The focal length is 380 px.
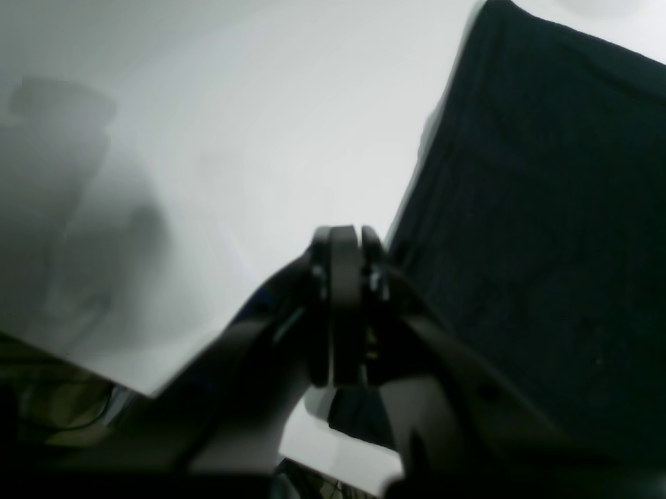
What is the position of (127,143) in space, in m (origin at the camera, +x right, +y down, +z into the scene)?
(-0.150, -0.078, 0.280)

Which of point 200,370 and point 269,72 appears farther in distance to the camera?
point 269,72

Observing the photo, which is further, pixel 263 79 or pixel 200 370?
pixel 263 79

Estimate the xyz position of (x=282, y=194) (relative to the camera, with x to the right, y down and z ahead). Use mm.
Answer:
(-36, -39, 267)

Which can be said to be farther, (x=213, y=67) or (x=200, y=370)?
(x=213, y=67)

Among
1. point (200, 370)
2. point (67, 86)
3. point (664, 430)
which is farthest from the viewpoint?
point (67, 86)

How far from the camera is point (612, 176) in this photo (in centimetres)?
25.0

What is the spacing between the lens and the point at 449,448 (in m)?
0.061

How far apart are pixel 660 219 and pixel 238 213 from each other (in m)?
0.280

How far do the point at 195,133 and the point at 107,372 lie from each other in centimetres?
17.4

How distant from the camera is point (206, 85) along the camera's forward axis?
0.292 m

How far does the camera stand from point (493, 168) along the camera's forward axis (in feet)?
0.845

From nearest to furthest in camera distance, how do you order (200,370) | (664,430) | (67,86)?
(200,370) < (664,430) < (67,86)

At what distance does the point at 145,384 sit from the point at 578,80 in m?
0.367

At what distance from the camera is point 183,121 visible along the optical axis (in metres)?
0.285

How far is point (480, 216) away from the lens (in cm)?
24.8

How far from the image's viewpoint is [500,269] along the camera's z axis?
23.6cm

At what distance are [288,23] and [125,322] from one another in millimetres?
260

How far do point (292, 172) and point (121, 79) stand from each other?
6.06 inches

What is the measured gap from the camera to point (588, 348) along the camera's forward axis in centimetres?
21.8

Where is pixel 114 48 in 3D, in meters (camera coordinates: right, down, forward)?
(-0.170, -0.157, 0.297)

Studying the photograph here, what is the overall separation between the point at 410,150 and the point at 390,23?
0.122 m

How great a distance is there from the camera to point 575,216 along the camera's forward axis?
0.798 ft
